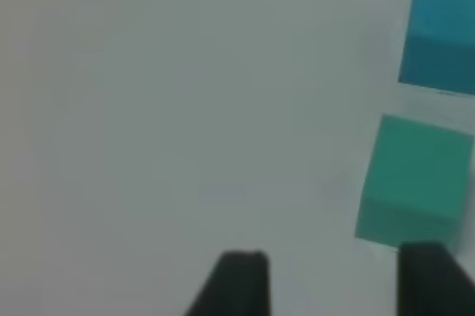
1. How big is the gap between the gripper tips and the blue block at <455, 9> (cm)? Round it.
Distance from the fingertips to the blue block at <455, 9>: 29 centimetres.
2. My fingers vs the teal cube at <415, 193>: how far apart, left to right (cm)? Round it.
Taken left-right from the claw, the teal cube at <415, 193> is located 5 centimetres right.
